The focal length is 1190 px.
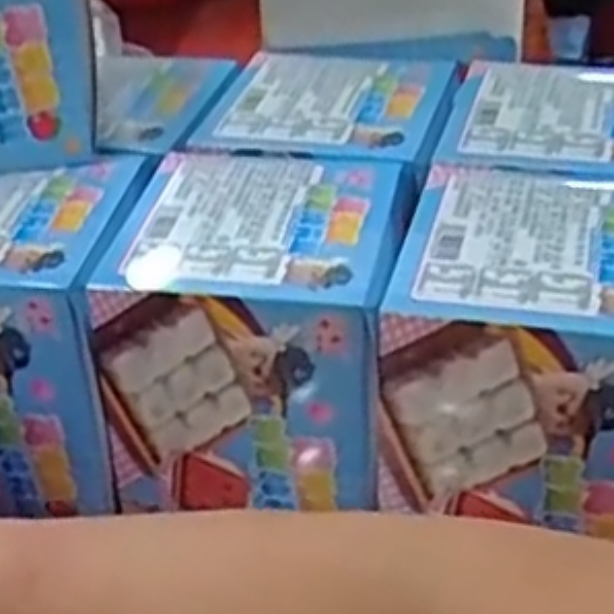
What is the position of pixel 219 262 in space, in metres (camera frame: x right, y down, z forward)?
(-0.041, -0.021, 0.553)

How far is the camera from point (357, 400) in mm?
553

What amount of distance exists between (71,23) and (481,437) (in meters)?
0.295

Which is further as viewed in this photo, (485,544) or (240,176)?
(240,176)

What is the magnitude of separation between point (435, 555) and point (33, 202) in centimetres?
34.7

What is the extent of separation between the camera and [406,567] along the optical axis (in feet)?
1.131

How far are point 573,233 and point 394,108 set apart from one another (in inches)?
6.83

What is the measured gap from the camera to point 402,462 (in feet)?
1.834

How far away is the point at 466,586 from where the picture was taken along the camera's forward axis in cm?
33.5

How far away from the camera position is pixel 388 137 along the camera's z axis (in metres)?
0.667

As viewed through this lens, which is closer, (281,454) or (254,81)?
(281,454)

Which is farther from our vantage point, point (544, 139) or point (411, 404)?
point (544, 139)

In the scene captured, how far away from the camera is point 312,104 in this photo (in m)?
0.706

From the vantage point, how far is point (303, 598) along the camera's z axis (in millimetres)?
345

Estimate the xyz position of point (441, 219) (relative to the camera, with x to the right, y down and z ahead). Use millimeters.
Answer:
(64, -42, 580)

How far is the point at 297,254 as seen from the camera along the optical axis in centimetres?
56.0

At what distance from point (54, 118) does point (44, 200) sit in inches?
1.91

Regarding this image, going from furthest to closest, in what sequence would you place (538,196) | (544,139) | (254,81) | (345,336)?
1. (254,81)
2. (544,139)
3. (538,196)
4. (345,336)

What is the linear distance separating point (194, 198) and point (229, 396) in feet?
0.358

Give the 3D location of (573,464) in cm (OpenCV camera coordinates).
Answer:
(11.7, 7.0, 53.3)

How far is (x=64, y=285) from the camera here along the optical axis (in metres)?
0.552

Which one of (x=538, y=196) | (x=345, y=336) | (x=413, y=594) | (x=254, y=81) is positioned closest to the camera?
(x=413, y=594)

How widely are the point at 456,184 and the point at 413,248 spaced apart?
0.053 m
